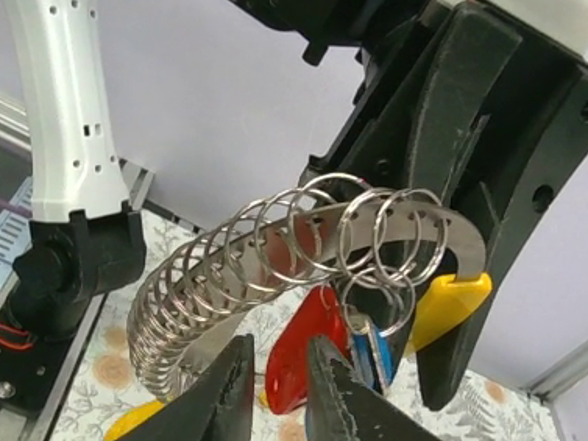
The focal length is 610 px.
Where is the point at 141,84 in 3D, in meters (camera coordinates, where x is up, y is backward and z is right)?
(0.164, -0.756, -0.187)

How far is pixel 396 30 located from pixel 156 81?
0.522m

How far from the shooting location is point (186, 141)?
796 mm

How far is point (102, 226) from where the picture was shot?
0.477m

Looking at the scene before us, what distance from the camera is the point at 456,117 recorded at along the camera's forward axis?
199mm

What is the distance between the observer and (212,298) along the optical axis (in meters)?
0.157

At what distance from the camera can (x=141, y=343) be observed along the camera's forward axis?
0.186 metres

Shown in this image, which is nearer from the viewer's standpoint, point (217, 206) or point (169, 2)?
point (169, 2)

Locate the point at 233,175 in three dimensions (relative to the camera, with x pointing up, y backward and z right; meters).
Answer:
(0.059, -0.822, -0.081)

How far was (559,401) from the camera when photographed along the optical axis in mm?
990

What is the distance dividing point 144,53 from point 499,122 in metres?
0.594

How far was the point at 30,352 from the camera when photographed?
52.5cm

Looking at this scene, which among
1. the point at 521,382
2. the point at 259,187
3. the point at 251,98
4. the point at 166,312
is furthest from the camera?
the point at 521,382

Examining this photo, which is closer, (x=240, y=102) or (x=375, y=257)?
(x=375, y=257)

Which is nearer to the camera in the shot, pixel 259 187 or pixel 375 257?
pixel 375 257

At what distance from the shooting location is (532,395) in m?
1.012

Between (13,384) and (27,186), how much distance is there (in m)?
0.258

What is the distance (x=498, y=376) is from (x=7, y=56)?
87.0 centimetres

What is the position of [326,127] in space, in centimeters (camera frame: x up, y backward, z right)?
(11.5, -77.5, 4.0)

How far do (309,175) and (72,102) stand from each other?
0.890 ft

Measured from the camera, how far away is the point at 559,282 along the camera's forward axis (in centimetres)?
89.7

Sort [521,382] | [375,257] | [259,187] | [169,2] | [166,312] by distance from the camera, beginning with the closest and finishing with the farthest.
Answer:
[375,257] → [166,312] → [169,2] → [259,187] → [521,382]

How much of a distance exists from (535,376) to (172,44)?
0.774 metres
